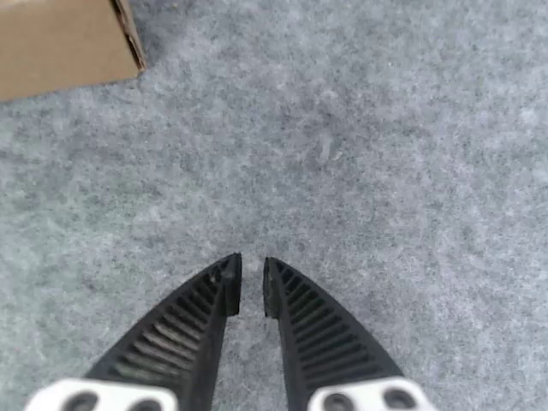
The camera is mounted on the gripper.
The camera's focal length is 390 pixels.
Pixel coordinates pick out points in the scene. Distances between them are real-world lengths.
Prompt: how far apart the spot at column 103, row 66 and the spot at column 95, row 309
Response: Around 11.5 cm.

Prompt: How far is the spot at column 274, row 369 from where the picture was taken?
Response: 19.6 cm from the camera.

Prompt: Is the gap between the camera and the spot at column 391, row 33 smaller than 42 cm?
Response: Yes.

